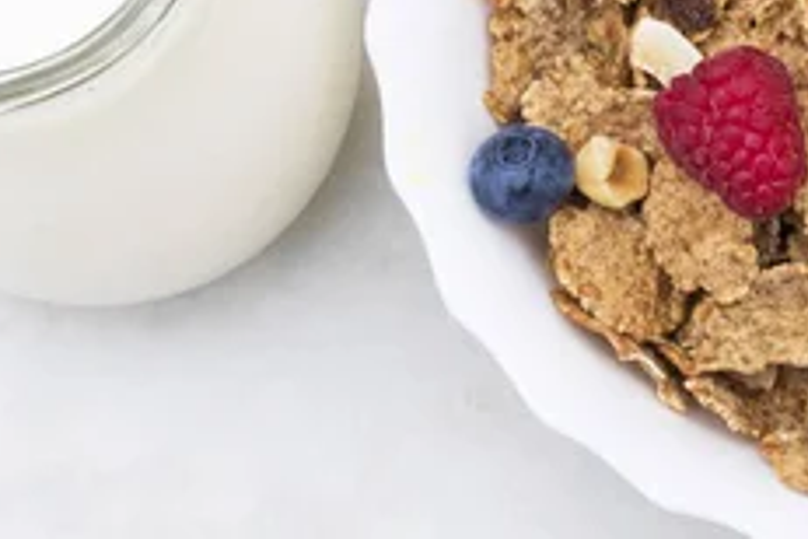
A gripper closing on the raspberry at pixel (736, 131) needs an opening of about 19 millimeters.
As far as I can tell, the raspberry at pixel (736, 131) is 532 millimeters from the camera.
